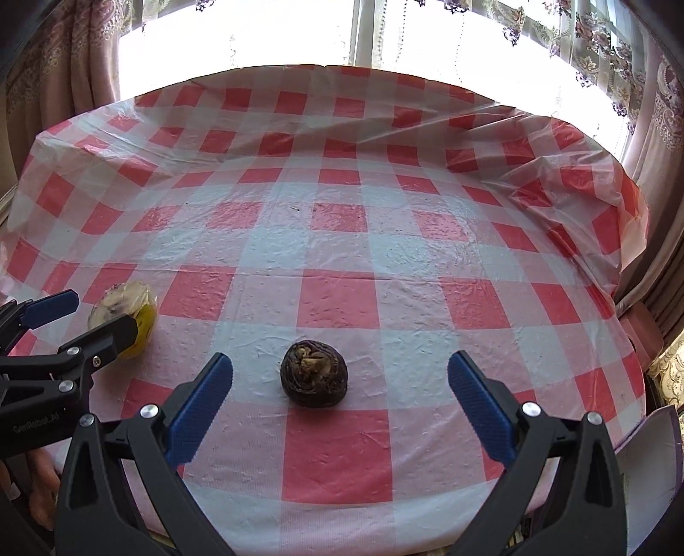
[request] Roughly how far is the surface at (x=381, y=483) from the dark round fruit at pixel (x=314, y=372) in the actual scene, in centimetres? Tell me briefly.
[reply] About 7.1 centimetres, straight-line.
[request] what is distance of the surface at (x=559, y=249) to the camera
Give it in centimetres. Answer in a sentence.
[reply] That's 27.9 centimetres.
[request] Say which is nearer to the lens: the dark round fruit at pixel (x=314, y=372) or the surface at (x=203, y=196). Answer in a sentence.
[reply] The dark round fruit at pixel (x=314, y=372) sits closer.
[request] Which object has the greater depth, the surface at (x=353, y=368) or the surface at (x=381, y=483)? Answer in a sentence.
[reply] The surface at (x=353, y=368) sits farther back.
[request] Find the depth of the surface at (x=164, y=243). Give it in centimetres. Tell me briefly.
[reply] Roughly 22.9 centimetres.
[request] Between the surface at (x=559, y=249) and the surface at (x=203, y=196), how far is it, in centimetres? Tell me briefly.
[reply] approx 49.6 centimetres
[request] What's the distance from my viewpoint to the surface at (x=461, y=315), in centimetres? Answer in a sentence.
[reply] I'd estimate 18.9 centimetres.
